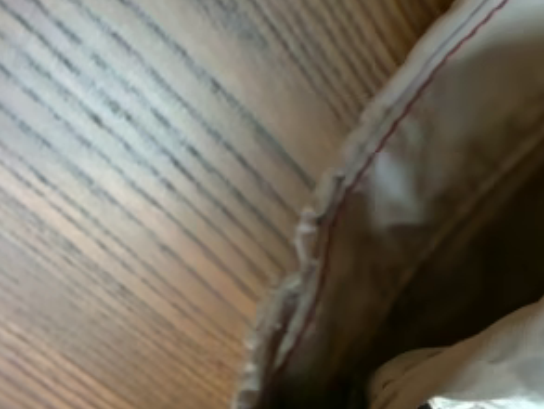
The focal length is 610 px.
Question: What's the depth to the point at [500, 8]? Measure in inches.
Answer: 4.5 in

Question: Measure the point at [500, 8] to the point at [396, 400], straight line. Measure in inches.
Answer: 3.1 in

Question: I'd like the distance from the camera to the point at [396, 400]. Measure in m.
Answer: 0.082 m

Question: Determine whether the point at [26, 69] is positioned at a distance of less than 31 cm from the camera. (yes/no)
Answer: yes

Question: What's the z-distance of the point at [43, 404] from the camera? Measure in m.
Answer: 0.222 m

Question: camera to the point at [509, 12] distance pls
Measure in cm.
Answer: 11.4 cm

